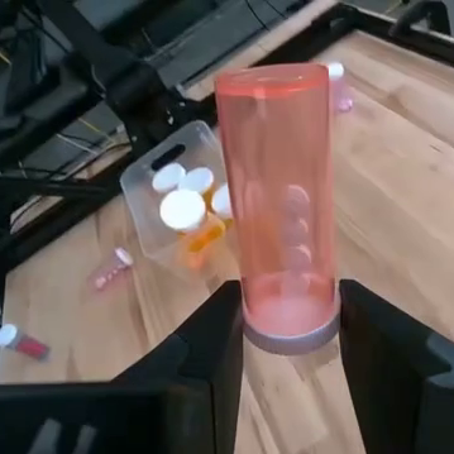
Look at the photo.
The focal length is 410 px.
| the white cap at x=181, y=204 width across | 46 millimetres |
